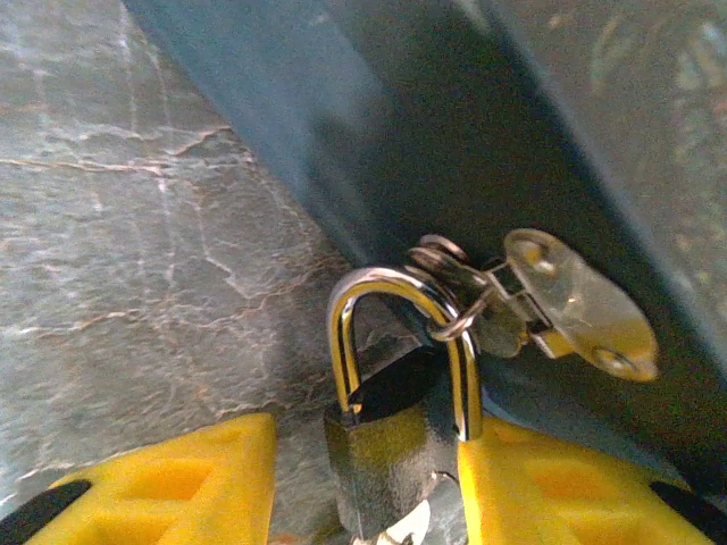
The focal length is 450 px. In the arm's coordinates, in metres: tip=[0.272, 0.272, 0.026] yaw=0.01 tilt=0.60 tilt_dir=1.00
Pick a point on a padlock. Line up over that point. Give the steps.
Padlock: at (392, 436)
Going straight down, the gripper lands at: (369, 435)
Error right in the picture: about -0.002 m
Error up in the picture: about 0.004 m
Picture right, in the arm's axes = (cos(yaw), sin(yaw)) = (cos(0.01), sin(0.01)) = (1.000, 0.010)
Picture up, in the arm's axes = (-sin(yaw), cos(yaw)) = (-0.010, 1.000)
Move = error right * picture right + error up * picture up = -0.002 * (1.000, 0.010) + 0.004 * (-0.010, 1.000) = (-0.002, 0.004) m
Goal = tip + move = (0.272, 0.272) + (-0.002, 0.004) = (0.270, 0.276) m
Length of the move = sqrt((-0.002)^2 + 0.004^2) = 0.004 m
Lined up already (within 0.02 m)? 0.004 < 0.02, so yes
